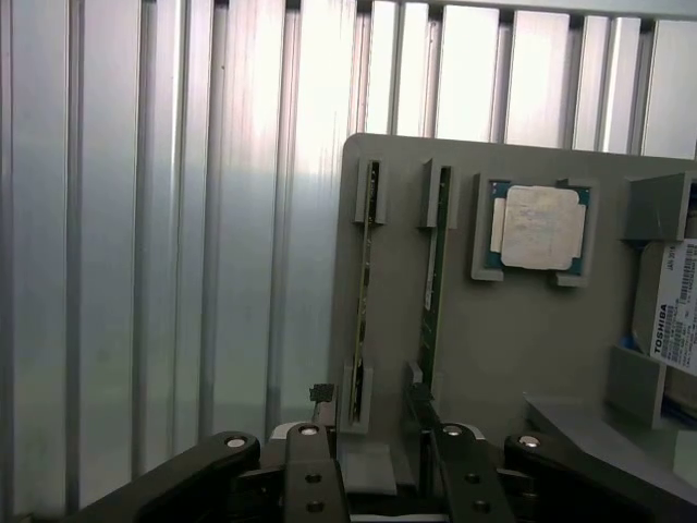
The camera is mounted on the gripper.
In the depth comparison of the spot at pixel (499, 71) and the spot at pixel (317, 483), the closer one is the spot at pixel (317, 483).
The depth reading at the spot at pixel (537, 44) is twenty-four centimetres.
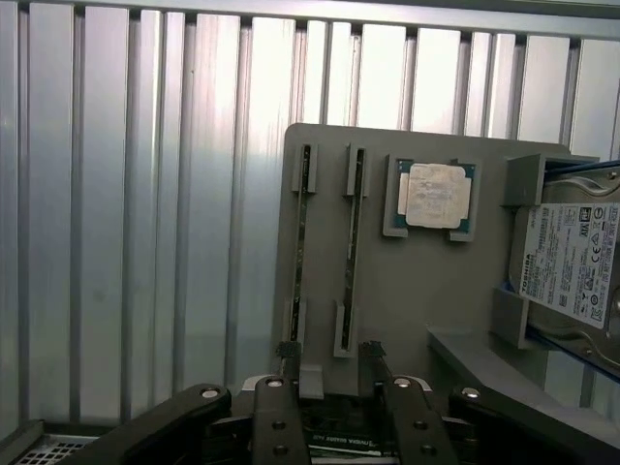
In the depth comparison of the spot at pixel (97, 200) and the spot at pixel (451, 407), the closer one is the spot at pixel (451, 407).
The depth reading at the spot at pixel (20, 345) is twenty-nine centimetres.
